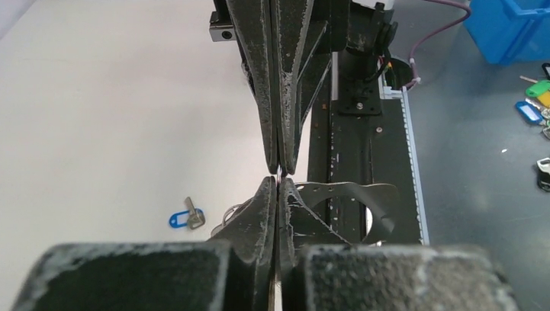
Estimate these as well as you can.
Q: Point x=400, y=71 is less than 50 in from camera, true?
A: yep
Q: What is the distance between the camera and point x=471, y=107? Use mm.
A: 533 mm
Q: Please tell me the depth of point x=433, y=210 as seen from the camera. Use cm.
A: 44.4 cm
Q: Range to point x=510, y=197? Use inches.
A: 17.5 in
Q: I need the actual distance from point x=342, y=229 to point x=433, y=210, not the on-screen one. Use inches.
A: 5.0 in
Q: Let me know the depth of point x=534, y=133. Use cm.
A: 49.7 cm
